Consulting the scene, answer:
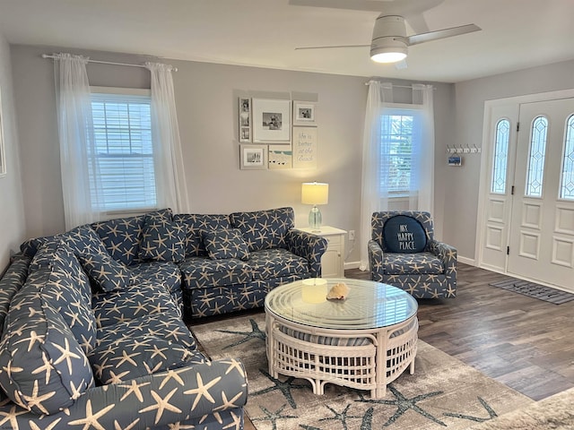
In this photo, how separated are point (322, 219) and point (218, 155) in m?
1.52

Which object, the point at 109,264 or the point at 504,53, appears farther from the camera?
the point at 504,53

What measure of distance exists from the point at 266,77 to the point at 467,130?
2.81 metres

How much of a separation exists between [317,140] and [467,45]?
192 cm

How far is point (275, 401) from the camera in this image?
247 centimetres

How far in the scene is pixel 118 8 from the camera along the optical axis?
276 cm

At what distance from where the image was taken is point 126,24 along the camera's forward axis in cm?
311

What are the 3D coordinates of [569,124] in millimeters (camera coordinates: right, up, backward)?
(2979, 952, -4414)

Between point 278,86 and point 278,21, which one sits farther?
point 278,86

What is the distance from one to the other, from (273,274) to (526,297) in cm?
263

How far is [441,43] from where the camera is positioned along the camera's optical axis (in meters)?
3.65

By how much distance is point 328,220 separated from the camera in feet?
17.2

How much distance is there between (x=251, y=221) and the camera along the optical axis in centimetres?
441

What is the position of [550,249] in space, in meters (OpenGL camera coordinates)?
(2.94, -0.39, -4.66)

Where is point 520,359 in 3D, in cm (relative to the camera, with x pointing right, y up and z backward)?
(166, -103, -297)

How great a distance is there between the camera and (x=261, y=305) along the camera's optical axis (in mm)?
3881

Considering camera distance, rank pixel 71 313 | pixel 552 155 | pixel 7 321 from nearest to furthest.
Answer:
1. pixel 7 321
2. pixel 71 313
3. pixel 552 155

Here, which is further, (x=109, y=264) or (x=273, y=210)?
(x=273, y=210)

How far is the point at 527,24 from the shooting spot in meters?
3.10

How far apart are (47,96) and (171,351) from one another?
302 cm

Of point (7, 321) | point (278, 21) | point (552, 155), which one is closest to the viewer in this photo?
point (7, 321)

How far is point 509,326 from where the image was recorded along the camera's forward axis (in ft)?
11.7

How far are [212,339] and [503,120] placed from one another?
4.28 m
